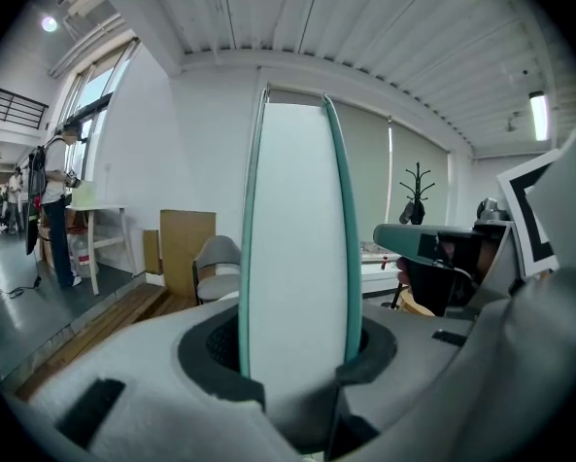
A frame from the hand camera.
Distance of the surface at (x=392, y=141) from the lens, in feet?
Answer: 5.4 ft
What's the distance between the surface at (x=394, y=191) and the spot at (x=300, y=267), in feet?
Answer: 7.8 ft
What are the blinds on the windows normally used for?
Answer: They are normally used to block or soften the light coming through the windows.
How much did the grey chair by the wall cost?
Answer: I can't tell the chair's price from this photo.
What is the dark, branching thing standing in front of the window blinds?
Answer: It looks like a coat rack.
